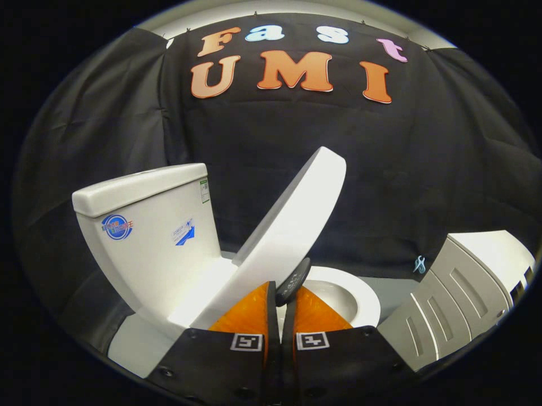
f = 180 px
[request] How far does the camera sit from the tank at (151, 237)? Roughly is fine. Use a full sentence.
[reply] Along the camera's viewing axis, the tank at (151, 237) is 30 cm out.
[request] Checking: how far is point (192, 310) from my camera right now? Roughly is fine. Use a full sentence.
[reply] The camera sees point (192, 310) at a depth of 36 cm.
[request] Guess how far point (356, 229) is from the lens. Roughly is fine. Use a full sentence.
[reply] From the lens, point (356, 229) is about 99 cm away.
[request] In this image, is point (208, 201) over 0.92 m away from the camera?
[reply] Nope.
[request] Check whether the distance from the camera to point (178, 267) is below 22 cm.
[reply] Nope.
